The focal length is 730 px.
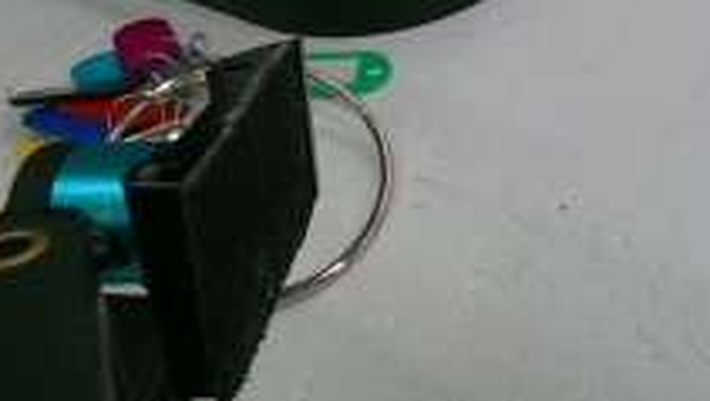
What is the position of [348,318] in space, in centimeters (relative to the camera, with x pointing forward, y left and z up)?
(19.8, 0.1, -3.0)

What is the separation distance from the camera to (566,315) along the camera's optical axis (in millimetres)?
183

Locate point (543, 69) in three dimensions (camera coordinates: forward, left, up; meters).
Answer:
(0.245, -0.065, 0.045)

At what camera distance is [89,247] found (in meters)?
0.08

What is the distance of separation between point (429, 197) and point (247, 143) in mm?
133

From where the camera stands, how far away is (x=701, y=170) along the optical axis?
0.20m

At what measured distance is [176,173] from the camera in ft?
0.26

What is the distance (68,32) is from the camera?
31.9 centimetres

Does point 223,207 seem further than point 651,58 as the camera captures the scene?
No

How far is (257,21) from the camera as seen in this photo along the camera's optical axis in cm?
29.4

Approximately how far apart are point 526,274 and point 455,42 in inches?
4.15

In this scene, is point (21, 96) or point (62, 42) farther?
point (62, 42)

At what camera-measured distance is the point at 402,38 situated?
0.27 metres

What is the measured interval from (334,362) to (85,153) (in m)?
0.11

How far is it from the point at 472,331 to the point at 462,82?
0.10 meters

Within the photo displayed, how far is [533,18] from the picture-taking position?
264 millimetres

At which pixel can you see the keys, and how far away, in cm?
(136,82), 26.7 cm

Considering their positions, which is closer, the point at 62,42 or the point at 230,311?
the point at 230,311
